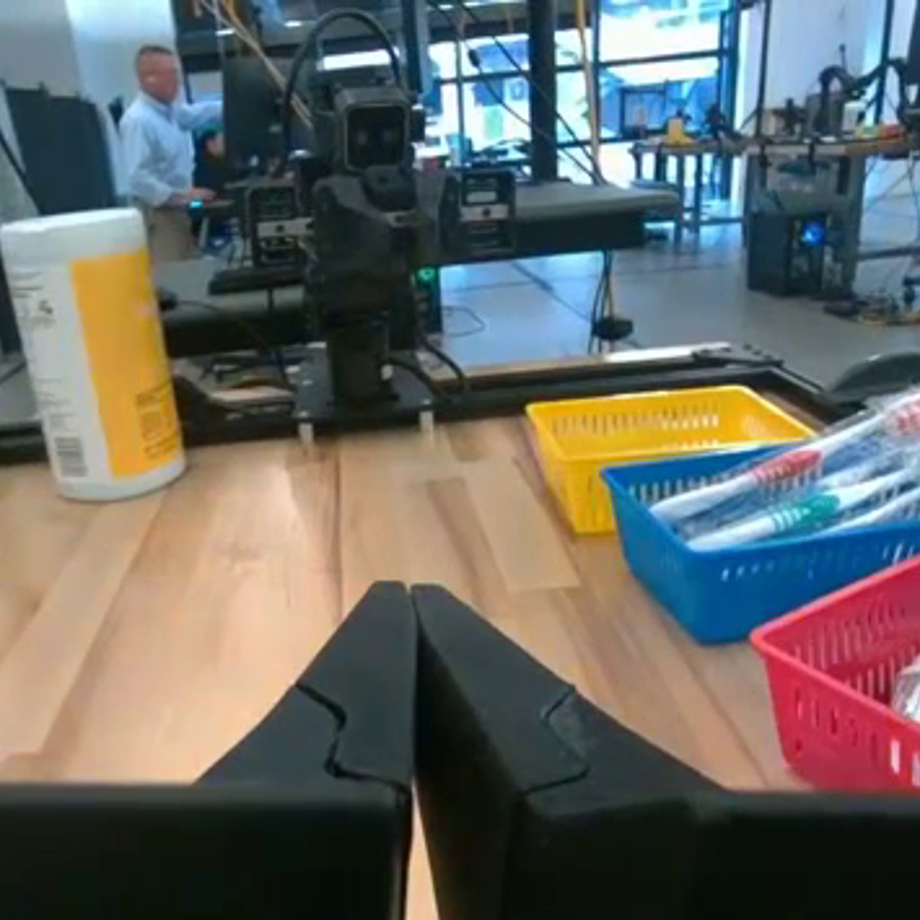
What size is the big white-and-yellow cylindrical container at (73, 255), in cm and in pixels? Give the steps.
Actual span ~ 20.9 cm
Edge pixels: (68, 215), (119, 495)
Span in the image = sqrt((119 - 68)**2 + (495 - 215)**2) = 285 px
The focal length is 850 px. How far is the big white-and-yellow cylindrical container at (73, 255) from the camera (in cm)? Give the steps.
Depth = focal length * actual span / span in the image = 850 * 20.9 / 285 = 62.3 cm
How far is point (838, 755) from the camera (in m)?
0.291
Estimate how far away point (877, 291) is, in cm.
433.1
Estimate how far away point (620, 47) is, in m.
4.669
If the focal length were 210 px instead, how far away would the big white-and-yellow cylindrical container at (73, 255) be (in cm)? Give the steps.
Depth = focal length * actual span / span in the image = 210 * 20.9 / 285 = 15.4 cm
